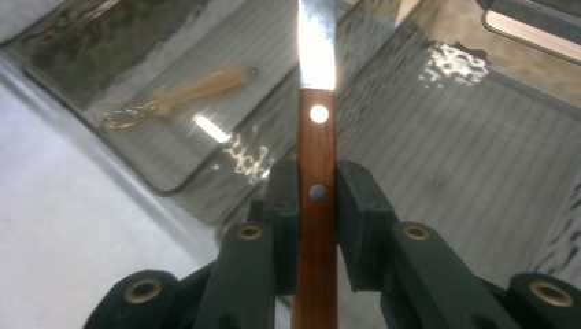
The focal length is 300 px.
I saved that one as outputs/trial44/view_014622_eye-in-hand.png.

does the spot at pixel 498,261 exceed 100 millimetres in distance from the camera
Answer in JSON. {"result": true}
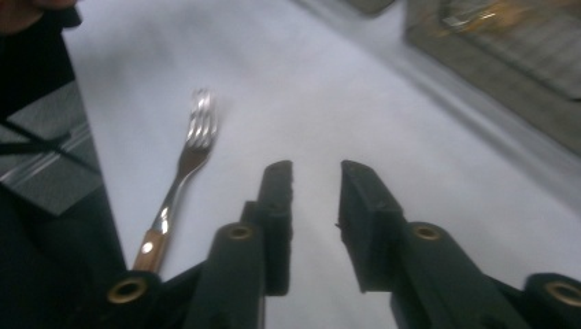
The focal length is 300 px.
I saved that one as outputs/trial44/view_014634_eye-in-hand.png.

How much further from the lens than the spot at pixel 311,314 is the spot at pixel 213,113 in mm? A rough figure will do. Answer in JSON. {"result_mm": 75}
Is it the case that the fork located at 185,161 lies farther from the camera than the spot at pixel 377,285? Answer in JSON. {"result": true}
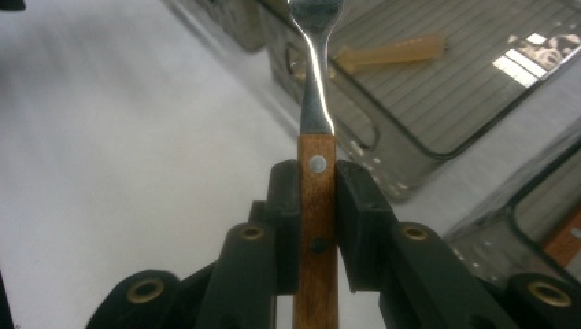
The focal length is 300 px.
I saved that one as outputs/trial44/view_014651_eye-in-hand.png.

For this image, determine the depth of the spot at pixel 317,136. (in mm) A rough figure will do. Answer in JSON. {"result_mm": 93}
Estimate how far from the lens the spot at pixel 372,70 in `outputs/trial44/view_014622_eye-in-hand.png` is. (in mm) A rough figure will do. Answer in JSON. {"result_mm": 192}
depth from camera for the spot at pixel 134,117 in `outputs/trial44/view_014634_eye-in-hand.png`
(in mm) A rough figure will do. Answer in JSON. {"result_mm": 243}
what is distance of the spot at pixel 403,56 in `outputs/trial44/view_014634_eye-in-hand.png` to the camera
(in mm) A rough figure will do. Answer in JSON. {"result_mm": 206}
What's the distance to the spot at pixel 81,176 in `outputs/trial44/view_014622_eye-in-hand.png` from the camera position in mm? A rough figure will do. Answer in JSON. {"result_mm": 244}
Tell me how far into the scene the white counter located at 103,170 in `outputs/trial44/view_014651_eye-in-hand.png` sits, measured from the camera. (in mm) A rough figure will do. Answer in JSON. {"result_mm": 227}
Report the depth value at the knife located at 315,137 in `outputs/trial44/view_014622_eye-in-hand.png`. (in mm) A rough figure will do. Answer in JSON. {"result_mm": 87}
